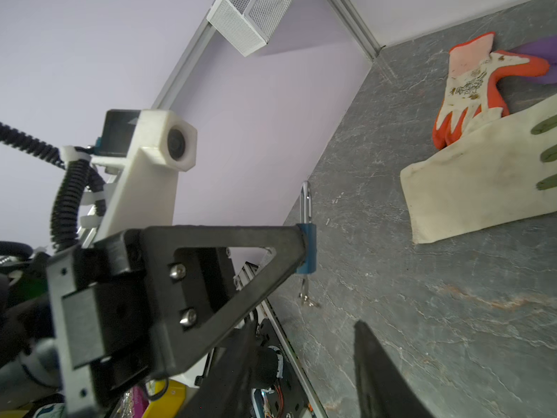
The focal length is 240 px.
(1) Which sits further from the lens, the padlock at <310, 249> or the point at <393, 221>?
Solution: The point at <393, 221> is further.
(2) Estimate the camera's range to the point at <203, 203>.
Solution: 64.1 cm or so.
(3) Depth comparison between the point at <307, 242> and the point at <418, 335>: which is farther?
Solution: The point at <418, 335> is further.
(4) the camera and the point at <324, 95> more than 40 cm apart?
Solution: Yep
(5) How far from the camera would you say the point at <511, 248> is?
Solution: 25.0 cm.
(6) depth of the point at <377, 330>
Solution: Estimated at 34.3 cm.
